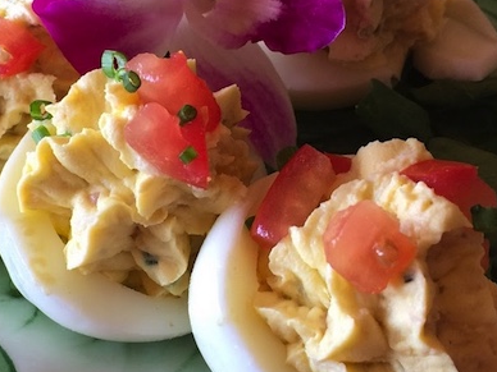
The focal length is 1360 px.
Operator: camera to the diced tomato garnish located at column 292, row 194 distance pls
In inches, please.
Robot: Around 8.7 inches.
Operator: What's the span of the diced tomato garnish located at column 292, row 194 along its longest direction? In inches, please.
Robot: Roughly 0.7 inches at its longest.
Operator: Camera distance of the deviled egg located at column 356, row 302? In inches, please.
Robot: 8.1 inches.
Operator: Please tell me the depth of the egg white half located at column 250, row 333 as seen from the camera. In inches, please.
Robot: It's 8.4 inches away.
